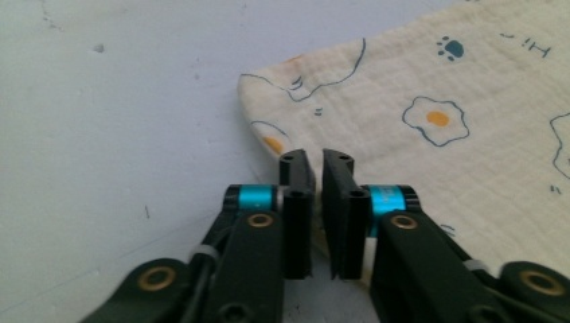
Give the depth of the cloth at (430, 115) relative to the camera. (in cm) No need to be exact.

14cm.

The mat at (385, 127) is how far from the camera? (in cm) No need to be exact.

13cm.

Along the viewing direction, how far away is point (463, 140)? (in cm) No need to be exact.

13cm.

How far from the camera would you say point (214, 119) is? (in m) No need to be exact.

0.13m.

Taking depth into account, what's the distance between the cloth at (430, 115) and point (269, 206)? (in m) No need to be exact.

0.10m.

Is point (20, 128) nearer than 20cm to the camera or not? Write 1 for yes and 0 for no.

1

